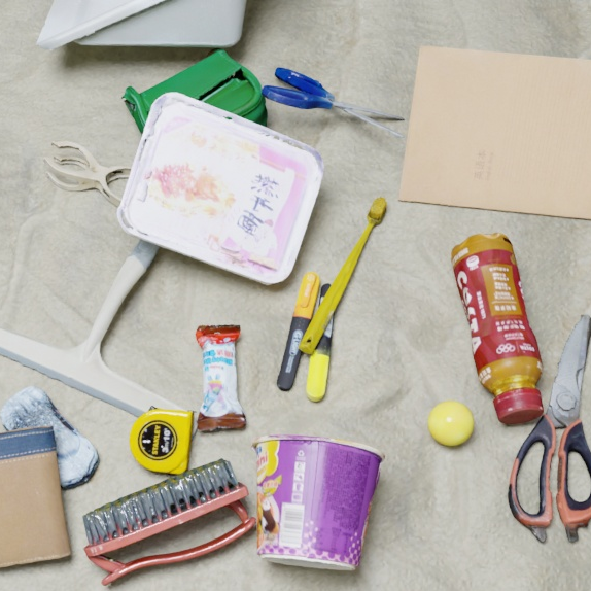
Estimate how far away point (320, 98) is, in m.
0.952
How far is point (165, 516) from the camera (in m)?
0.771
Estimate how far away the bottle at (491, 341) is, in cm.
86.3
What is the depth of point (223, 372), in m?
0.857
